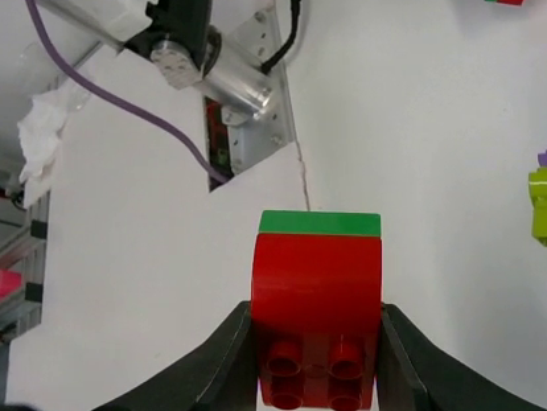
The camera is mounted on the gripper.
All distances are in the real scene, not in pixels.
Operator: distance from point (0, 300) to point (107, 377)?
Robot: 13.0in
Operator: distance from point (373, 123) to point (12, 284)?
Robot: 26.5in
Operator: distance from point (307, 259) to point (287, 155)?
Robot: 16.6in
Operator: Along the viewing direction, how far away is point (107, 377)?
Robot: 25.2in
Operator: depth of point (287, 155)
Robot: 21.4in
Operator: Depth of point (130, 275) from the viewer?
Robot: 26.4in
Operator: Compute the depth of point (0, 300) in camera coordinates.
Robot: 34.1in
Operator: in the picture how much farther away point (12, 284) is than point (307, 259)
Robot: 29.3in
